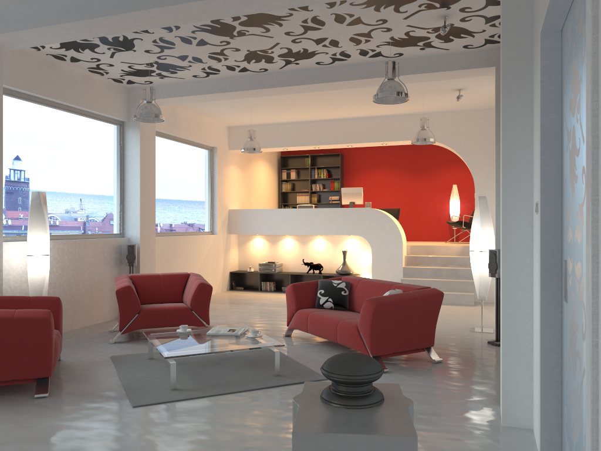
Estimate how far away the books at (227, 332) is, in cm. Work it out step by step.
Edges: (207, 331), (245, 332)
Real size ≈ 38.8 cm
Size in pixels = √((245 − 207)² + (332 − 331)²) = 38 px
Focal length ≈ 520 px
Depth = focal length × real size ÷ size in pixels = 520 × 38.8 ÷ 38 = 530.9 cm
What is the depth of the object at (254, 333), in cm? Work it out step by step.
Edges: (245, 335), (261, 332)
Real size ≈ 15.9 cm
Size in pixels = √((261 − 245)² + (335 − 332)²) = 16 px
Depth = focal length × real size ÷ size in pixels = 520 × 15.9 ÷ 16 = 516.8 cm
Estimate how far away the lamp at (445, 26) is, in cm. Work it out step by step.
Edges: (446, 17), (440, 32)
Real size ≈ 16.4 cm
Size in pixels = √((446 − 440)² + (32 − 17)²) = 16 px
Depth = focal length × real size ÷ size in pixels = 520 × 16.4 ÷ 16 = 533.0 cm
